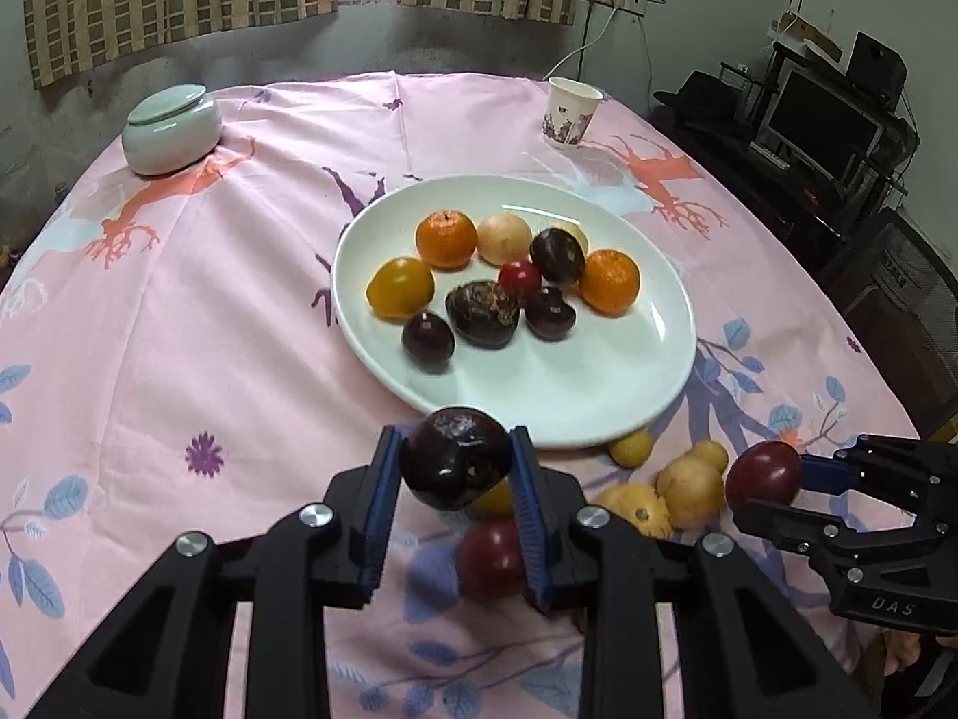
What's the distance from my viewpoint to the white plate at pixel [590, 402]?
9.8 inches.
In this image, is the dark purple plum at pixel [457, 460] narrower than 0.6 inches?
No.
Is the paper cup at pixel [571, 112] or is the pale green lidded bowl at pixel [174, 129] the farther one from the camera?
The paper cup.
